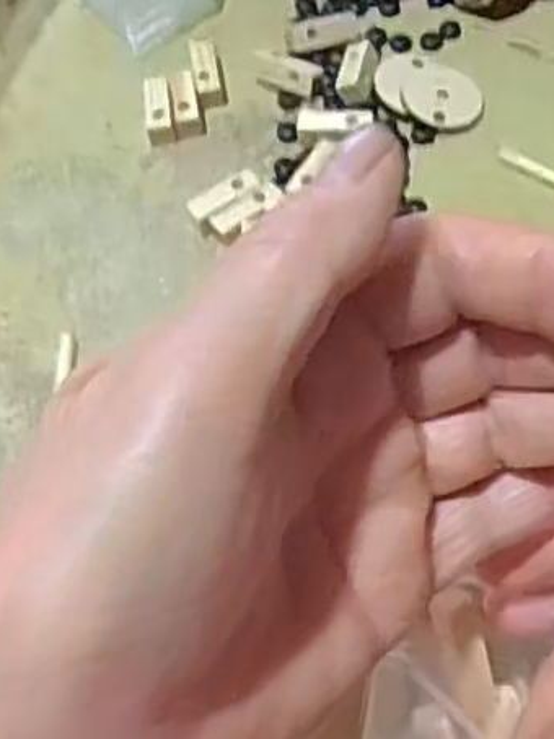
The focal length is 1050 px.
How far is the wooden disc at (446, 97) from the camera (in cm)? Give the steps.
Opposite edges: (401, 97), (483, 97)
Real size ≈ 3.5 cm
Apparent size = 483 − 401 = 82 px
Depth = focal length × real size / apparent size = 1050 × 3.5 / 82 = 44.8 cm
